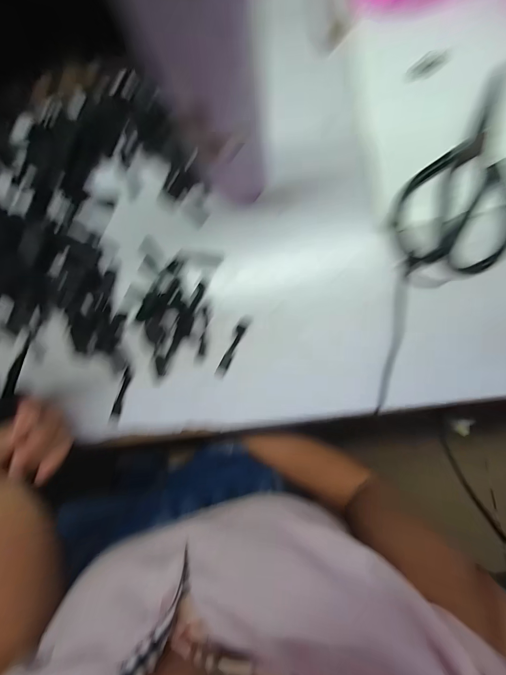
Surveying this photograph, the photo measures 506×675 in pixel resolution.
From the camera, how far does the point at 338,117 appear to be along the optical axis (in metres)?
0.267

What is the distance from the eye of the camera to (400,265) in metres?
0.256

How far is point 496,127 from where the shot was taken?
24.5 cm

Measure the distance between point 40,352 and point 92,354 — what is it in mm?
58

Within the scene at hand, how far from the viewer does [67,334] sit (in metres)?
0.279

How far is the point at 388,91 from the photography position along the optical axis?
0.852ft

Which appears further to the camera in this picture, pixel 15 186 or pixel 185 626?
pixel 15 186

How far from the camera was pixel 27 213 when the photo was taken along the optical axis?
289 millimetres

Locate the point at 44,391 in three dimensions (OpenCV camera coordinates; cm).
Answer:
(-20.3, 5.2, 27.5)

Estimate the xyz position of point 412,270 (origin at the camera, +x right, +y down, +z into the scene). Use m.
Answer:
(0.144, -0.060, 0.253)

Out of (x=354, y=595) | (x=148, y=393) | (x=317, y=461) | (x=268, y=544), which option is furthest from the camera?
(x=317, y=461)

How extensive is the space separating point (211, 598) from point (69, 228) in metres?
0.341

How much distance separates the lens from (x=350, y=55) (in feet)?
0.833

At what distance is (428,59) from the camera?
0.823 ft

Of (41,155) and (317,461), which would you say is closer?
(41,155)

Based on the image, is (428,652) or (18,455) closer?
(428,652)

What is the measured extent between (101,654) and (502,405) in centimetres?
187.7

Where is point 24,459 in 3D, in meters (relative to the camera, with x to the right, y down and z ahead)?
(-0.183, 0.098, 0.226)

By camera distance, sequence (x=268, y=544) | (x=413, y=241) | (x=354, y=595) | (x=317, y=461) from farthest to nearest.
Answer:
(x=317, y=461)
(x=413, y=241)
(x=268, y=544)
(x=354, y=595)

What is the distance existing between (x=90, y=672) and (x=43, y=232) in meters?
0.346

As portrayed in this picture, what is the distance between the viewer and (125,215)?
285 millimetres

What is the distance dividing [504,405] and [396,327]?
1686 mm

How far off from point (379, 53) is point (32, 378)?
0.450m
